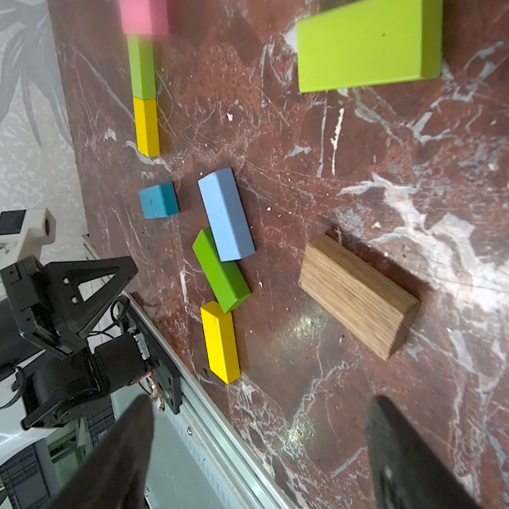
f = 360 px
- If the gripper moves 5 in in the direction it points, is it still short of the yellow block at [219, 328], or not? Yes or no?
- yes
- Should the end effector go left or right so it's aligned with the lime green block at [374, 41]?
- right
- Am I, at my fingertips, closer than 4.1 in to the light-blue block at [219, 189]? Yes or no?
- no
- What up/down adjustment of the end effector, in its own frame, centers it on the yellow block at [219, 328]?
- 5.3 in down
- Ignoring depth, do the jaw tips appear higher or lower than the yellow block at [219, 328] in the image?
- lower
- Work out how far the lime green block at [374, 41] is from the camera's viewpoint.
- approx. 5.4 in
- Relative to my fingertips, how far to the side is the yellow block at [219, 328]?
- 1.4 in to the left
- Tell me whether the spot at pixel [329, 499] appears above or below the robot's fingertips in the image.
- below
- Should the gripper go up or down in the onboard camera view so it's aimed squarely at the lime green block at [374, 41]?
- up
